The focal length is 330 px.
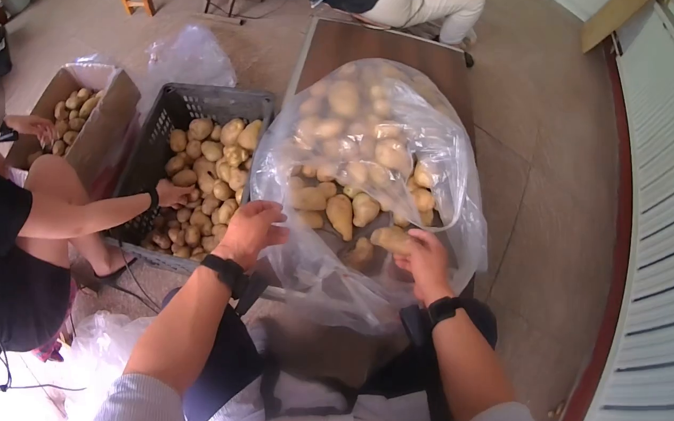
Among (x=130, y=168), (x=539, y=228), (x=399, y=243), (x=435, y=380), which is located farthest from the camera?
(x=539, y=228)

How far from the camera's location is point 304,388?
47.9 centimetres

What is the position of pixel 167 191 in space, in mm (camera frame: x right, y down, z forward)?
(-441, -46, 778)

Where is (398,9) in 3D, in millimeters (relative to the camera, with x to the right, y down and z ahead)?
(244, -721, 1016)

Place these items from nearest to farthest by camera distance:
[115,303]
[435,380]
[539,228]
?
[435,380]
[115,303]
[539,228]

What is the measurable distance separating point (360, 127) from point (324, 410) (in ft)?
1.931

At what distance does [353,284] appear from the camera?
62.8cm

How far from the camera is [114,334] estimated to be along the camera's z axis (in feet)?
2.088

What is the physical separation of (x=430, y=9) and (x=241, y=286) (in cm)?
113.8

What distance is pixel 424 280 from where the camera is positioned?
0.538 m

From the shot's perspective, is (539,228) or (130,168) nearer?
(130,168)

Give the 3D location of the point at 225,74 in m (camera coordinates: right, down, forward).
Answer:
(-0.391, -0.484, 1.050)

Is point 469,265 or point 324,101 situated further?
point 324,101

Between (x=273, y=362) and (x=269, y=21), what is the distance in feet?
4.675

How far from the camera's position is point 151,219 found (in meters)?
0.852

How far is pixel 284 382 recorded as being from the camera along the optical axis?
1.651 feet

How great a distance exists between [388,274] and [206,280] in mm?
398

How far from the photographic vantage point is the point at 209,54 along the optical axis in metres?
1.065

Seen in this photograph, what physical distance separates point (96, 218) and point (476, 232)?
82.5 cm

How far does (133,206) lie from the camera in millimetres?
652

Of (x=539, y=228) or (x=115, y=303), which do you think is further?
(x=539, y=228)

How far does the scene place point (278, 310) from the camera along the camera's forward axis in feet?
3.029

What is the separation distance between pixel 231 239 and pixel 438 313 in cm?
34.3
